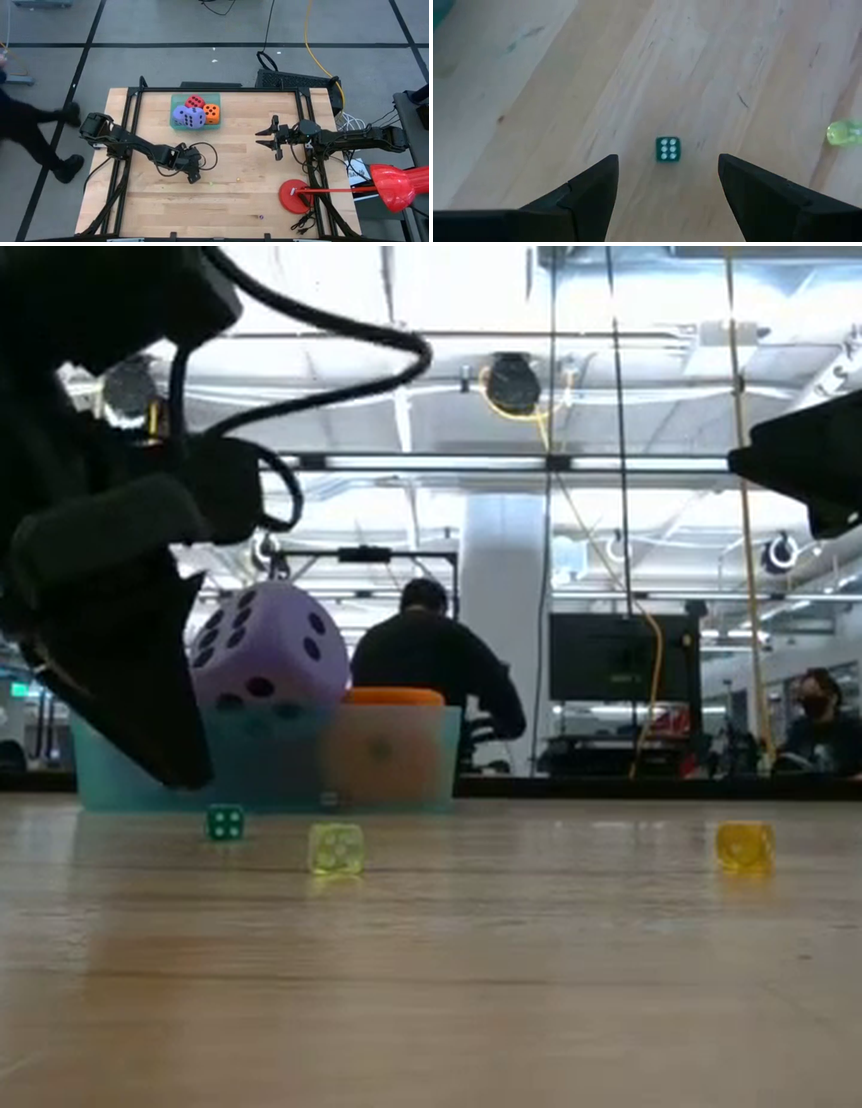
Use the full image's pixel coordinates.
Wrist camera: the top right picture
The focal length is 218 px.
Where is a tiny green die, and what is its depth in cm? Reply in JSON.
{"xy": [667, 148], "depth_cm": 12.3}
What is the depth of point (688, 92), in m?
0.140
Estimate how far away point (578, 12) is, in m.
0.150
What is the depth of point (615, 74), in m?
0.141
